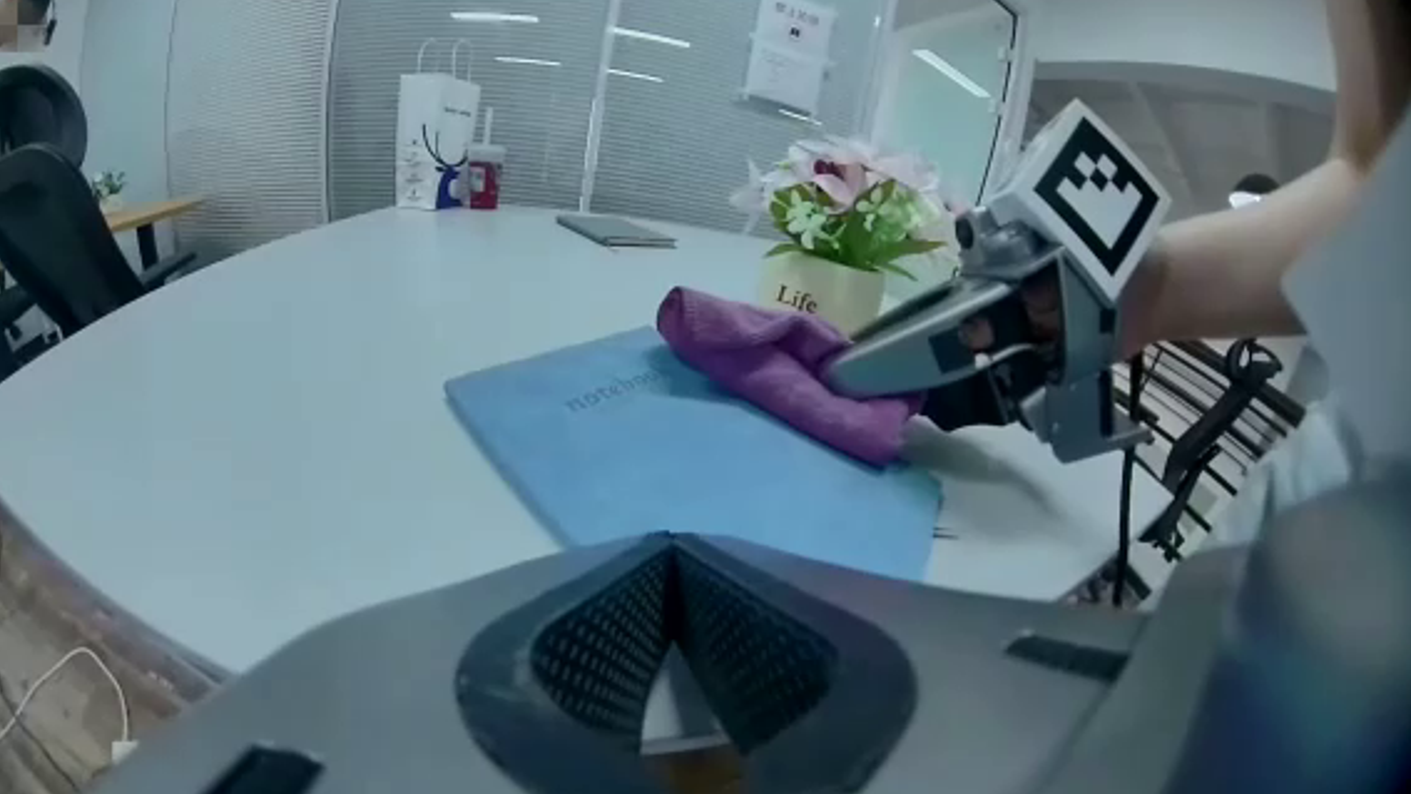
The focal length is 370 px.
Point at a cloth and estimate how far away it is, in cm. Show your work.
Location: (765, 357)
Endpoints: (667, 294), (904, 427)
Apparent size = √((904 - 667)² + (427 - 294)²) = 272 px
Actual size ≈ 14.3 cm
Distance from the camera = focal length × actual size / apparent size = 370 × 14.3 / 272 = 19.5 cm
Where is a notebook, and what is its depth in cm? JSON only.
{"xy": [615, 441], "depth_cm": 16.5}
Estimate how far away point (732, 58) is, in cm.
123.0
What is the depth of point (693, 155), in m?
1.38
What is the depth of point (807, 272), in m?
0.32
